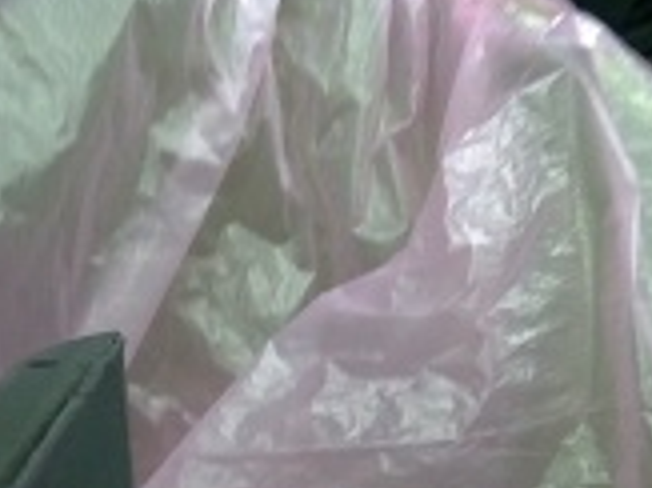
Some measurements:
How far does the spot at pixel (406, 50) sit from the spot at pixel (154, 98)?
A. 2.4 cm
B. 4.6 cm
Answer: B
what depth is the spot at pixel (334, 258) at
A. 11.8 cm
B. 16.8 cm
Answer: B
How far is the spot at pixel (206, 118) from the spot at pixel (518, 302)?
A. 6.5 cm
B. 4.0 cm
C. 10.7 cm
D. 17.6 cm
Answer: A
